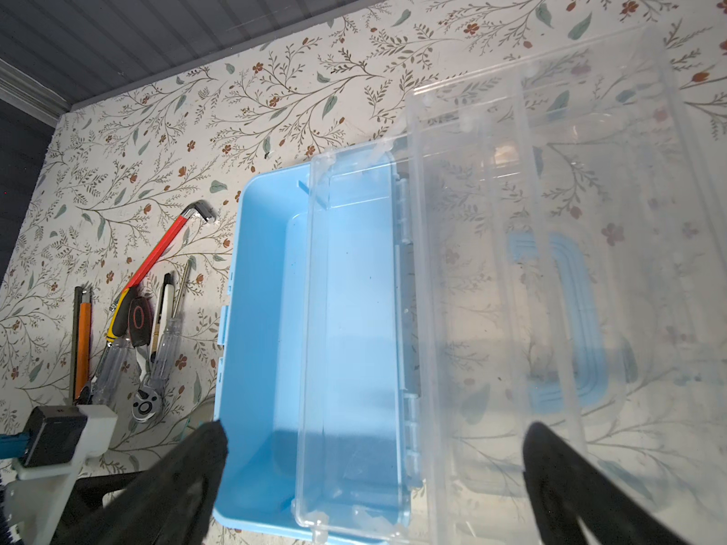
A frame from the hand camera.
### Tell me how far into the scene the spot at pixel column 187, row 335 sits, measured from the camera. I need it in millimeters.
Approximately 375 mm.

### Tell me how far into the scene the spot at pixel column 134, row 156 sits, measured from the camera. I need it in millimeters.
Approximately 505 mm.

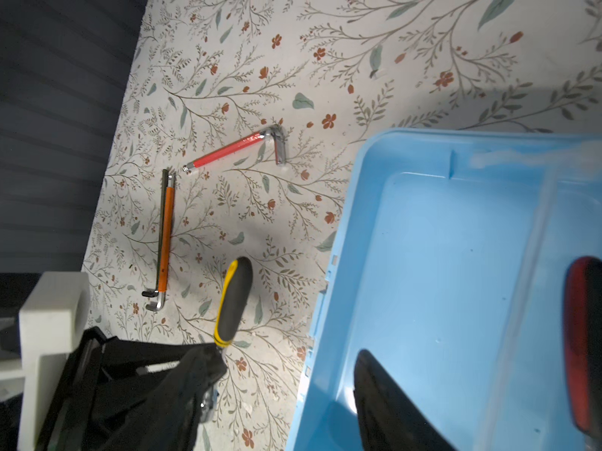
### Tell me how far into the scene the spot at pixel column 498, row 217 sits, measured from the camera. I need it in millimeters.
Approximately 205 mm.

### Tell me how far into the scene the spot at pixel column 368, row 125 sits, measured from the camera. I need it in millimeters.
Approximately 260 mm.

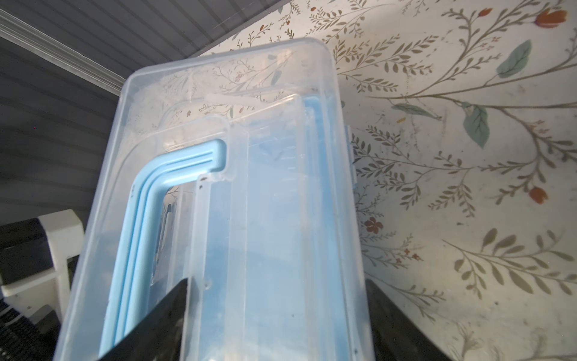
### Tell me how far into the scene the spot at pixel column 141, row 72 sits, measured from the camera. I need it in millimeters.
Approximately 126 mm.

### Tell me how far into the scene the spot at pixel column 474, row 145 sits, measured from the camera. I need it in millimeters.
Approximately 163 mm.

